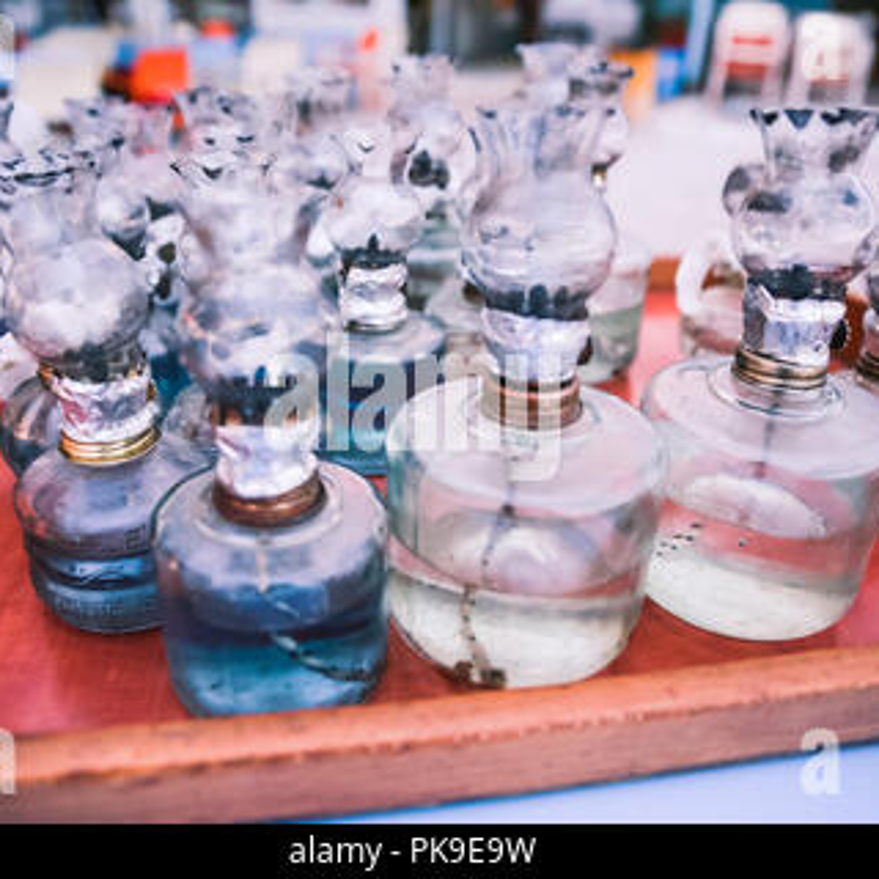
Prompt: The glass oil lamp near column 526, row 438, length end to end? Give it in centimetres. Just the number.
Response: 20.7

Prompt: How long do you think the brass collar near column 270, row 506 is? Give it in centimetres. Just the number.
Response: 3.7

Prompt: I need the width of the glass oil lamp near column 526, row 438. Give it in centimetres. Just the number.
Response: 9.5

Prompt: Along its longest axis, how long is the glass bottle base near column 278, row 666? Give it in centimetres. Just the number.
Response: 7.5

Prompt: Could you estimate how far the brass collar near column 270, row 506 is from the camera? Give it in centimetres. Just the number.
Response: 38.7

